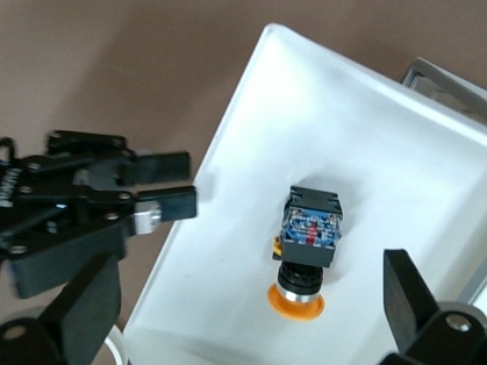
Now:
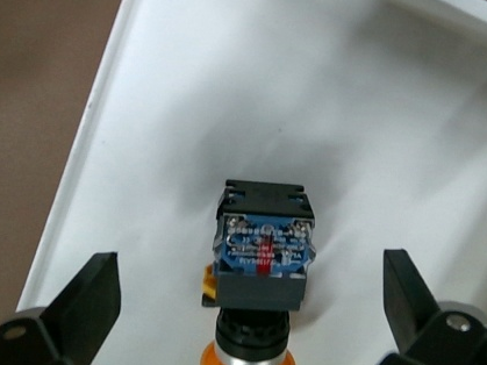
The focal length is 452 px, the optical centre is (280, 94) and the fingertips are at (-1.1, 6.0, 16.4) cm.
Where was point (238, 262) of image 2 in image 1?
[296, 235]
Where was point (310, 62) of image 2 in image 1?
[347, 119]
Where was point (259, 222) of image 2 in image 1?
[309, 214]
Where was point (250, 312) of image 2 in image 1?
[300, 265]
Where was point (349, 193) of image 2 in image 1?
[365, 201]
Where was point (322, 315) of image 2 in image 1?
[344, 276]
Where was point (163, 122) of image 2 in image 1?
[256, 147]
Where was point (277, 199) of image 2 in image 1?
[320, 201]
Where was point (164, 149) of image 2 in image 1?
[255, 163]
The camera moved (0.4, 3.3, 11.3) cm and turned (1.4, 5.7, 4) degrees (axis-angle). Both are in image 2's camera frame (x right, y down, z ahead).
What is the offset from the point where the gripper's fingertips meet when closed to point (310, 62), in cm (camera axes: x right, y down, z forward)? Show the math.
Match in image 1: (347, 119)
Lens distortion: small
Corrected for the turn = (347, 119) rotated by (-1.4, -5.7, -4) degrees = (304, 127)
Shift in y = 127 − 62 = 65 px
Pixels from centre = 127 − 94 = 33 px
Depth = (focal length × move down − pixels from centre × move ahead) / shift = (452 × 3.3 − 33 × 11.3) / 65 = (1491.6 − 372.9) / 65 = 1118.7 / 65 = 17.2 cm
Right of the camera = (x − centre x) × depth / focal length = (310 − 280) × 17.2 / 452 = 1.1 cm
Down from the camera = (y − centre y) × depth / focal length = (62 − 94) × 17.2 / 452 = -1.2 cm
From the fingertips = (right, down, depth) − fingertips = (1.1, -1.2, 17.2) − (-1.1, 6.0, 16.4) = (2.2, -7.2, 0.8) cm
Between the fingers? no
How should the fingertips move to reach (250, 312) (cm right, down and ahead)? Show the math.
Match in image 1: (300, 265)
Lens distortion: small
Corrected for the turn = (300, 265) rotated by (-1.4, -5.7, -4) degrees = (267, 277)
Shift in y = 277 − 312 = -35 px
Pixels from centre = 277 − 94 = 183 px
Depth = (focal length × move down − pixels from centre × move ahead) / shift = (452 × 3.3 − 183 × 11.3) / (-35) = (1491.6 − 2067.9) / (-35) = -576.3 / (-35) = 16.5 cm
Right of the camera = (x − centre x) × depth / focal length = (250 − 280) × 16.5 / 452 = -1.1 cm
Down from the camera = (y − centre y) × depth / focal length = (312 − 94) × 16.5 / 452 = 8.0 cm
From the fingertips = (right, down, depth) − fingertips = (-1.1, 8.0, 16.5) − (-1.1, 6.0, 16.4) = (0.0, 2.0, 0.1) cm
Between the fingers? no
